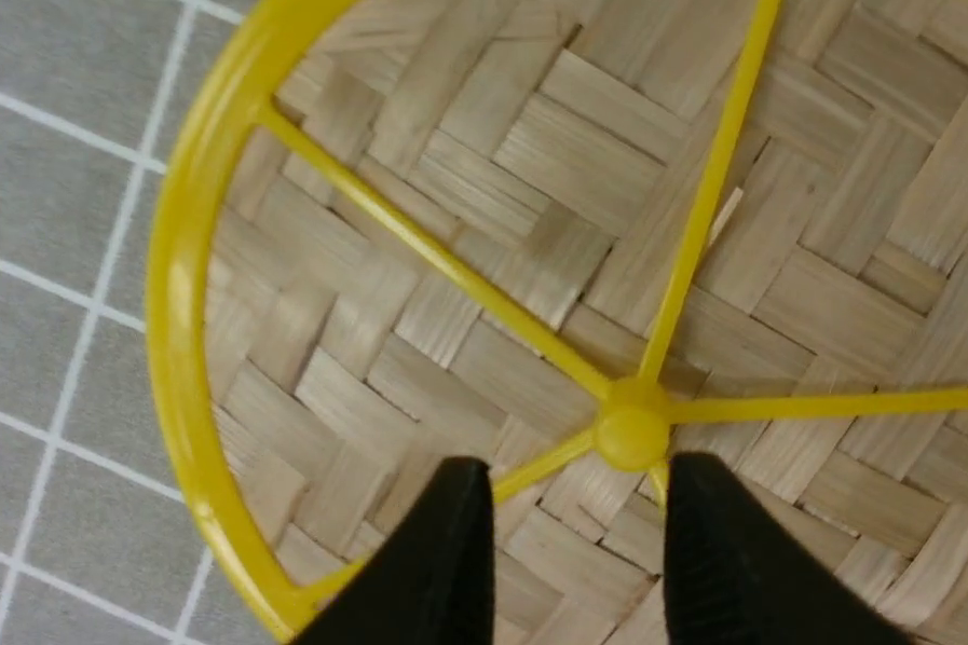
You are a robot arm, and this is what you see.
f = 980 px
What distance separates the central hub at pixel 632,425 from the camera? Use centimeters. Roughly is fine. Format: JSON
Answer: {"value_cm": 19}
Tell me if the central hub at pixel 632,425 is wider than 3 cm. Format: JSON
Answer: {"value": false}
